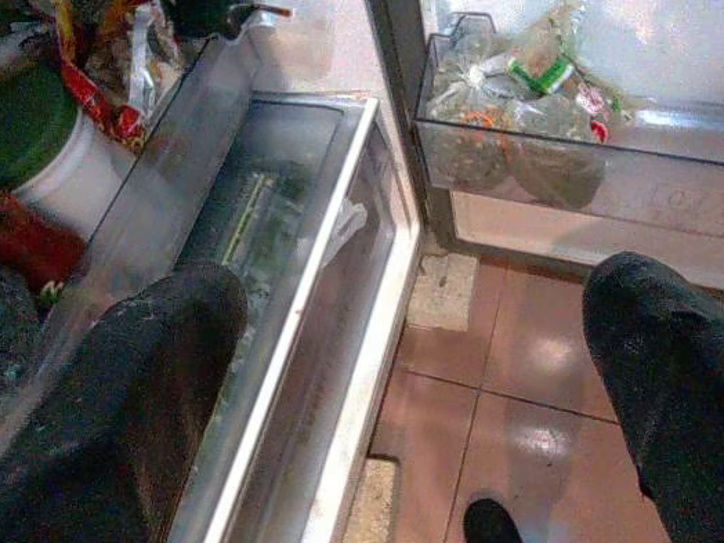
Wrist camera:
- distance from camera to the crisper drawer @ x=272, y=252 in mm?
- It's 532 mm away.
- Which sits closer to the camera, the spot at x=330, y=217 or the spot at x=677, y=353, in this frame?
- It looks like the spot at x=677, y=353 is nearer.
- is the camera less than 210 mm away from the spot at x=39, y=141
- nope
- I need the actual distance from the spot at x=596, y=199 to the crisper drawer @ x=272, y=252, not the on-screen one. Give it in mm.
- About 289 mm.
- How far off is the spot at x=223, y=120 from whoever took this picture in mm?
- The camera is 538 mm from the spot at x=223, y=120.
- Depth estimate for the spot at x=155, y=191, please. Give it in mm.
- About 466 mm from the camera.
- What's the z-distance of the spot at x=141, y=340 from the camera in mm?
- About 70 mm from the camera.
